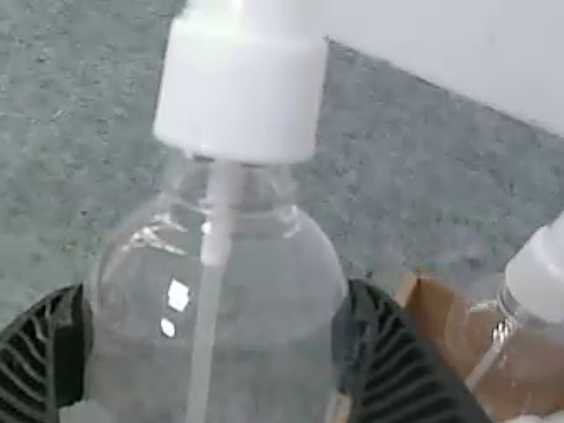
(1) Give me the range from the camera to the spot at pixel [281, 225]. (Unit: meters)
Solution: Close to 0.115 meters.
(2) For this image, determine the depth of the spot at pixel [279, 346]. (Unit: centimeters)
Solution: 11.9 centimeters or so.
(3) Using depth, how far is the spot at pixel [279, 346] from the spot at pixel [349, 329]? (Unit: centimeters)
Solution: It comes to 1.3 centimeters.
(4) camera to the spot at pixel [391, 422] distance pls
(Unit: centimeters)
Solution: Around 9.7 centimeters.
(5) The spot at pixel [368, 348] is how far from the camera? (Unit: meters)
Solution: Depth: 0.113 meters.
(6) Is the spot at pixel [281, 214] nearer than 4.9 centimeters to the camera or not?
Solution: no
